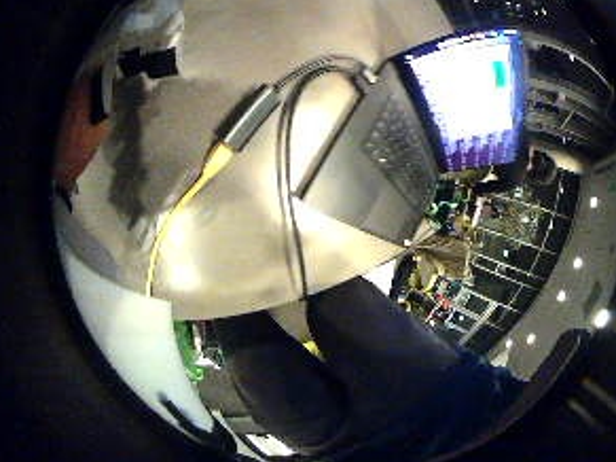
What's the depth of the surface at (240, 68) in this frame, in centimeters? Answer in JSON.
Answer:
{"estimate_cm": 9.1}
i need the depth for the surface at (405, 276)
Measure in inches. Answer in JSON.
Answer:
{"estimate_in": 78.9}
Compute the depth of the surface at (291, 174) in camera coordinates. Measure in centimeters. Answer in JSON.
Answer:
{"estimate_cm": 16.4}
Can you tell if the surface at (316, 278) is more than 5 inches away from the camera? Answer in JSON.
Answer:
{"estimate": true}
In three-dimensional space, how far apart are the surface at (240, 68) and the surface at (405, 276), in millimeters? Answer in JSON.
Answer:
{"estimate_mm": 2520}
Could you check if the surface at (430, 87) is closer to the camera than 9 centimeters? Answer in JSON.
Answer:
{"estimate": false}
